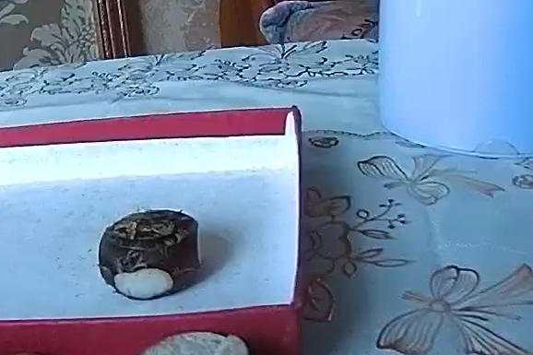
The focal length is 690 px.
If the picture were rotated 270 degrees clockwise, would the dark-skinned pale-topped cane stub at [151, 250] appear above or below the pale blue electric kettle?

below

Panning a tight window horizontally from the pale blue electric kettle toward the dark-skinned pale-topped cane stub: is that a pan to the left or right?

left

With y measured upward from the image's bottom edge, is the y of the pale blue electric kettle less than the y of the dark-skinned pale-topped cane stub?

no

